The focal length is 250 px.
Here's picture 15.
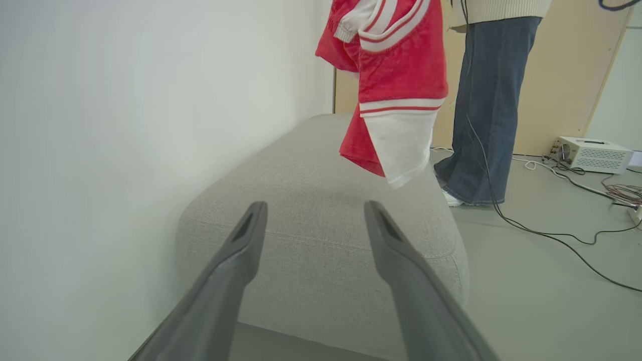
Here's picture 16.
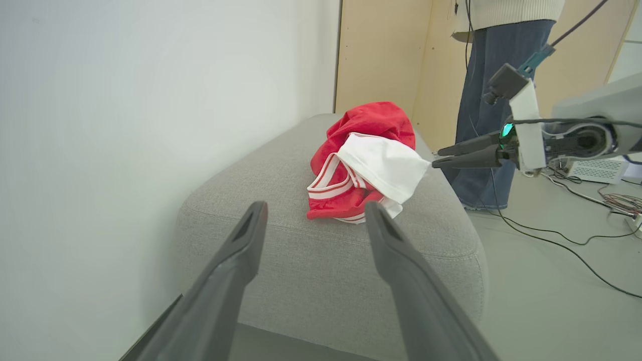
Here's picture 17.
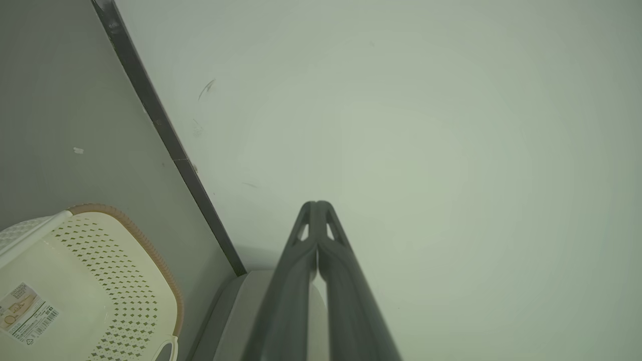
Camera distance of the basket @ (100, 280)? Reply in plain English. 39.3 cm from the camera.
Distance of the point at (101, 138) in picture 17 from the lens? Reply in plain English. The depth is 43.8 cm.
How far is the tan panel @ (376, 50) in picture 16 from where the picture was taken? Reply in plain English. Roughly 155.1 cm.
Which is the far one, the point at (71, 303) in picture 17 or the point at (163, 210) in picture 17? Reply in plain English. I think the point at (163, 210) in picture 17.
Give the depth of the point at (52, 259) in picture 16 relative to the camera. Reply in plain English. I'd estimate 29.8 cm.
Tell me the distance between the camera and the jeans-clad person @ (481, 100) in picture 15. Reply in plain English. It's about 82.7 cm away.
